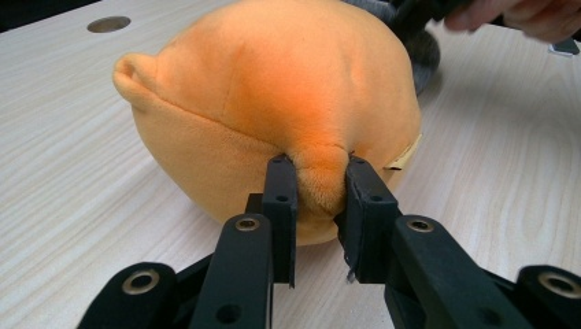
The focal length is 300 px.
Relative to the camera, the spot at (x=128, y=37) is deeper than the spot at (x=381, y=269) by 25.7 cm.
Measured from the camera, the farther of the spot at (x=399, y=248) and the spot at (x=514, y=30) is the spot at (x=514, y=30).
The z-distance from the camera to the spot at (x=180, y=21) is 36.6 cm.
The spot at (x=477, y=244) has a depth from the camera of 16.0 cm.
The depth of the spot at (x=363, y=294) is 14.4 cm.
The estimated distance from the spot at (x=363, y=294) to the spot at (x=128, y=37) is 35.9 cm.
